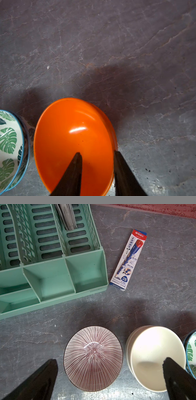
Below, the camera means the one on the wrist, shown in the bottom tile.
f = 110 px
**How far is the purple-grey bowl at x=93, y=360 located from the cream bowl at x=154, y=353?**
Around 14.6 cm.

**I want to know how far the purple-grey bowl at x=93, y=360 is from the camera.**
I'd say 25.2 cm.

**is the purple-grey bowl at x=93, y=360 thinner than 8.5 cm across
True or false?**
False.

